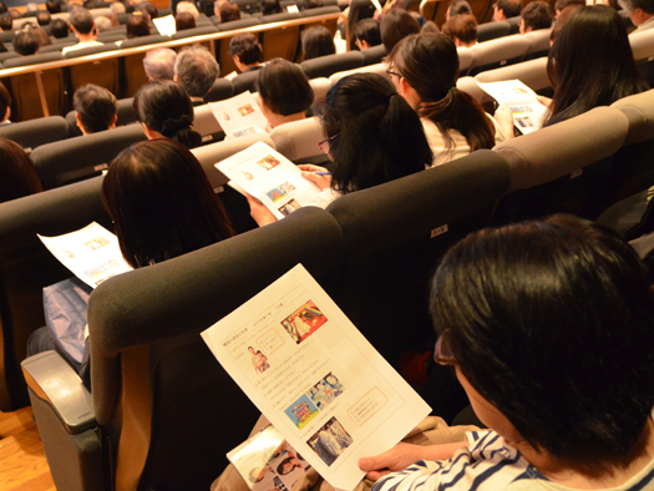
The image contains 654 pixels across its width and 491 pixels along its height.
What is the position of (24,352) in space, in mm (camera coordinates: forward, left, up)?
(1795, 933, -328)

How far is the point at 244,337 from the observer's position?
37.8 inches

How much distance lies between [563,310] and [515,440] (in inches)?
7.0

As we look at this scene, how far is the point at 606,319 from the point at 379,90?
1.12m

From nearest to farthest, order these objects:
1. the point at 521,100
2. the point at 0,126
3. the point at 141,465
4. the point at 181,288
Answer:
the point at 181,288
the point at 141,465
the point at 521,100
the point at 0,126

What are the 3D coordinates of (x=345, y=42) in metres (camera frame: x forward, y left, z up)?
(6.45, -0.20, 2.21)

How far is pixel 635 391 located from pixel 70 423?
1.04m

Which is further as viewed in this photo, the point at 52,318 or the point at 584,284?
the point at 52,318

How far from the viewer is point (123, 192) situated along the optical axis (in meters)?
1.30

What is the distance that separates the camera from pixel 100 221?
1681 mm

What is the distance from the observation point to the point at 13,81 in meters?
4.33

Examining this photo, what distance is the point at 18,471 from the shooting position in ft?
5.63

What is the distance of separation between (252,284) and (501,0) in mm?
5229

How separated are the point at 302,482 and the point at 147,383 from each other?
1.06ft

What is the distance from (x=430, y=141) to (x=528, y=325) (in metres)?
1.42

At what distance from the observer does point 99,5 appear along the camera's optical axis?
8.88 metres

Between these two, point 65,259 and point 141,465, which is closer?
point 141,465

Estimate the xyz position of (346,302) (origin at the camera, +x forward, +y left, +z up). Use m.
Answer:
(1.36, -0.05, -0.13)

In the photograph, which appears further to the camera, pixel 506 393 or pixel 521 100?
pixel 521 100

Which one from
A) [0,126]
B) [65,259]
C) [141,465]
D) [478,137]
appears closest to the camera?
[141,465]

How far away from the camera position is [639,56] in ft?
10.3

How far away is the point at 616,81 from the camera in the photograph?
7.35 feet

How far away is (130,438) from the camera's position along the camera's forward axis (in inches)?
45.3
